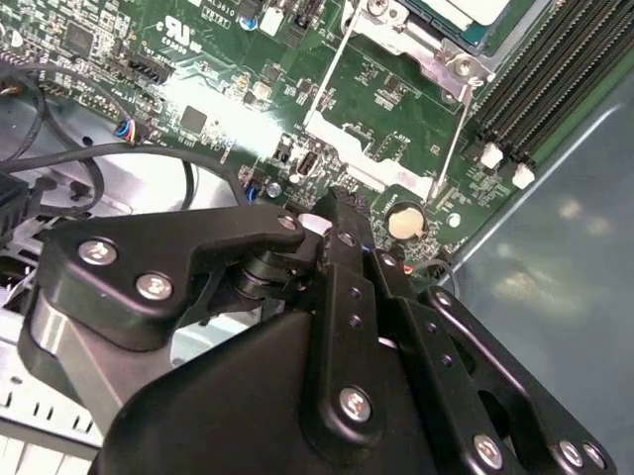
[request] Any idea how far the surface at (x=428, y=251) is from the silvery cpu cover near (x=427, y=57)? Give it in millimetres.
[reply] Straight line: 108mm.
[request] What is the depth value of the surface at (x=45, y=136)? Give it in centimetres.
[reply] Close to 20cm.
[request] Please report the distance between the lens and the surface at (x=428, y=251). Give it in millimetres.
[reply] Estimated at 232mm.
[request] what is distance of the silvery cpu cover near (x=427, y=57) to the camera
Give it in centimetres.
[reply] Estimated at 17cm.
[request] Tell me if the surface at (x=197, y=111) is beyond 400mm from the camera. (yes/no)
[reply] No
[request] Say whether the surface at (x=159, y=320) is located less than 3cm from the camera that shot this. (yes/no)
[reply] No
